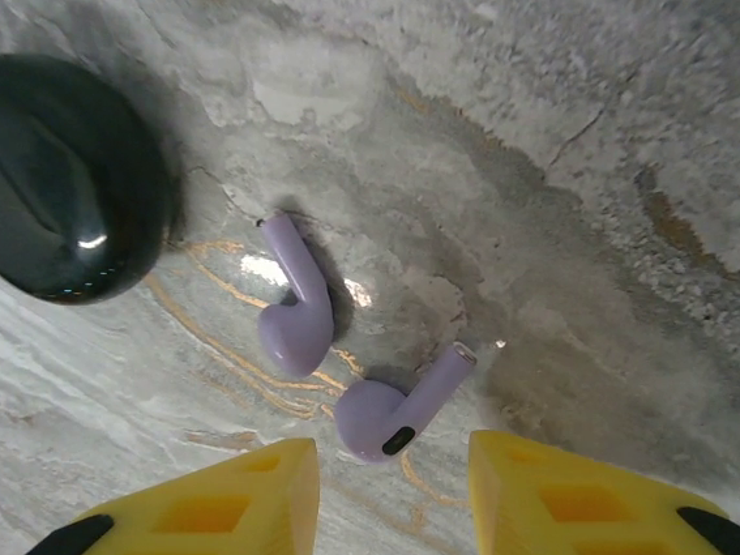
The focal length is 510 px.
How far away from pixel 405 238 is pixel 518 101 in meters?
0.030

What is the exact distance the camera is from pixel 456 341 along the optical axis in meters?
0.096

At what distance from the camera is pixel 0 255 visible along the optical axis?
10.2cm

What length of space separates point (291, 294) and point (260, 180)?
2.4cm

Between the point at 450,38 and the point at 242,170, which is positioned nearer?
the point at 450,38

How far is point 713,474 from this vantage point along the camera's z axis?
0.088m

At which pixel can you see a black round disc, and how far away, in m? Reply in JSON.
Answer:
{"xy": [59, 179], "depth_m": 0.090}

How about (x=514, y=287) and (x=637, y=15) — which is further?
(x=514, y=287)

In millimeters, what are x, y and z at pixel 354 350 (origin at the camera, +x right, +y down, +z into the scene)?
(-3, 15, 106)

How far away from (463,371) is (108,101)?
0.082 meters

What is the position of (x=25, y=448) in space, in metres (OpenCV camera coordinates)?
(-0.114, 0.057, 0.173)

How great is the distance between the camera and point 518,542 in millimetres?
62

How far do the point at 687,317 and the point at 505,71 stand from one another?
0.158 feet

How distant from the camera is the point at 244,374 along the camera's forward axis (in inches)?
4.75

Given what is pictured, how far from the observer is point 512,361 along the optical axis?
9.3 centimetres

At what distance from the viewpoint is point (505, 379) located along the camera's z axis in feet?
0.313

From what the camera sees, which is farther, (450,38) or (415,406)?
(415,406)

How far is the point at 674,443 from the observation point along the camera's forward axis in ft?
0.289
